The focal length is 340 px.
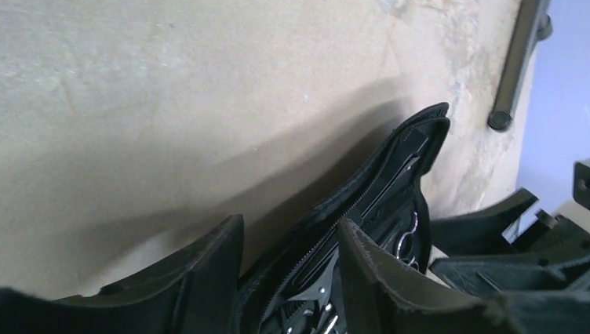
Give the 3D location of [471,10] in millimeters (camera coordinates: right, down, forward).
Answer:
(185, -164, 343)

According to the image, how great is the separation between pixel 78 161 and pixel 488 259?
282 mm

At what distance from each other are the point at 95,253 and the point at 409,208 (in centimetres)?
23.2

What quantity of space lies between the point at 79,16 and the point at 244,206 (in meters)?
0.11

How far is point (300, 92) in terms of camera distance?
7.67 inches

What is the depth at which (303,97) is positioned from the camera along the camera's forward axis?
0.20 metres

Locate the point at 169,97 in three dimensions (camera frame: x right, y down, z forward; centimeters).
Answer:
(-5.3, -2.9, 14.3)

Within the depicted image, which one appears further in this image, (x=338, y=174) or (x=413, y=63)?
(x=413, y=63)

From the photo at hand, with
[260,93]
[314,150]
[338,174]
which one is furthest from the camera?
[338,174]

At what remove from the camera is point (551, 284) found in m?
0.25

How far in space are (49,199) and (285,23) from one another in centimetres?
13.3

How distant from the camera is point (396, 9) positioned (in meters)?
0.25

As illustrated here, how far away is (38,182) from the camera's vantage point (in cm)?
11.7

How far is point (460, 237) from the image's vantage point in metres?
0.33

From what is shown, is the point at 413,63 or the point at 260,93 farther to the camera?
the point at 413,63

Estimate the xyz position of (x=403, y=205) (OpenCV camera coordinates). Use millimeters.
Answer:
(91, 32, 276)

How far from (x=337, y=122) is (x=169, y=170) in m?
0.12

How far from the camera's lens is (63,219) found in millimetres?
125

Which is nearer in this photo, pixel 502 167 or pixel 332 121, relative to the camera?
pixel 332 121

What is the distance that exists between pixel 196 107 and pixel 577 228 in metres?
0.30

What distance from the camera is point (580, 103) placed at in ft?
1.85

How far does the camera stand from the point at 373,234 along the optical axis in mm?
255

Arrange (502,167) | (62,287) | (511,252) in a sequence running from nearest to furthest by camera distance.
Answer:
(62,287), (511,252), (502,167)
